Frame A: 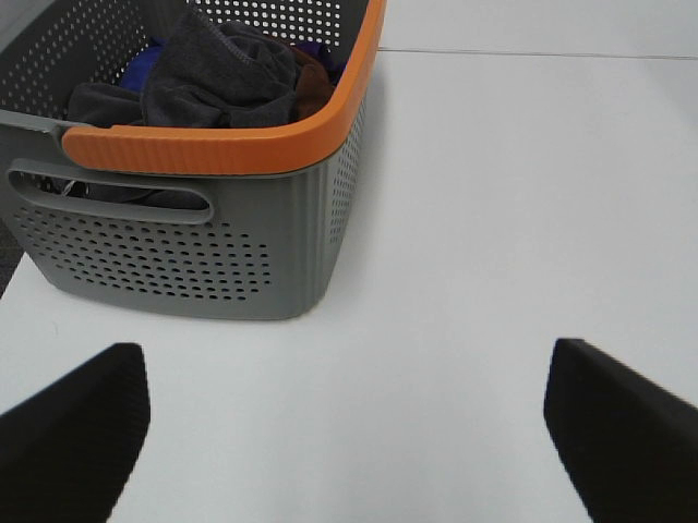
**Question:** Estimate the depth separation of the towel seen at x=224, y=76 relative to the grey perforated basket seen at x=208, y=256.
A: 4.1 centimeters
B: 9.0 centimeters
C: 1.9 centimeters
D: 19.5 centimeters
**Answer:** B: 9.0 centimeters

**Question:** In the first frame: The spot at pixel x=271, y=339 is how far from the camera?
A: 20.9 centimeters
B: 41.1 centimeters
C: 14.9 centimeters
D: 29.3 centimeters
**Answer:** B: 41.1 centimeters

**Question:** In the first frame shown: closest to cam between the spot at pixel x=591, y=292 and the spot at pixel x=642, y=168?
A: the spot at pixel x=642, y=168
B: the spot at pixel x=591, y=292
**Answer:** B: the spot at pixel x=591, y=292

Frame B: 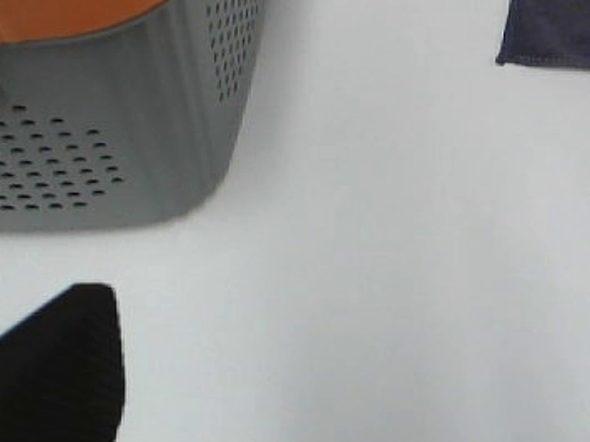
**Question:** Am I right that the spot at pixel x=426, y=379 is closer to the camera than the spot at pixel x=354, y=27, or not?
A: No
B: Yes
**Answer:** B: Yes

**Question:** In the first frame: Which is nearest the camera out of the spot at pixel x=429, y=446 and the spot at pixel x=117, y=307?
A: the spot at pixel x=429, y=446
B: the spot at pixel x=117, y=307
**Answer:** A: the spot at pixel x=429, y=446

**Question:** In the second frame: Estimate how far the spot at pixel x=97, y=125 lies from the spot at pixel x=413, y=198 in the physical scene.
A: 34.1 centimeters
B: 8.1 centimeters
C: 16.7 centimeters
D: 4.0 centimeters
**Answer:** C: 16.7 centimeters

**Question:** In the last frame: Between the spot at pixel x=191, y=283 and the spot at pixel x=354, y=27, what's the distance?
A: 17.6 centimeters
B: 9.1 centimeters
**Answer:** A: 17.6 centimeters

